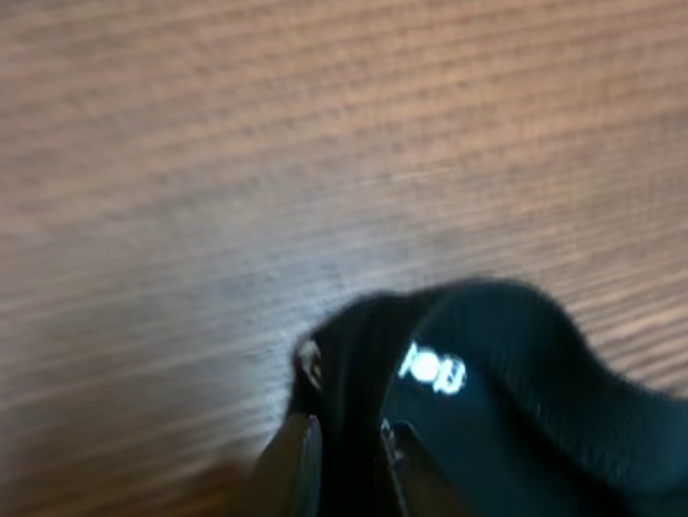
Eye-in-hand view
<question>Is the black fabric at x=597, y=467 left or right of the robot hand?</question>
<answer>right</answer>
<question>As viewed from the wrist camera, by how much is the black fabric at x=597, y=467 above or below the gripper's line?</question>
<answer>down 0.037 m</answer>
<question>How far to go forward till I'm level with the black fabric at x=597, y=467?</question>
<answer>around 0.028 m</answer>
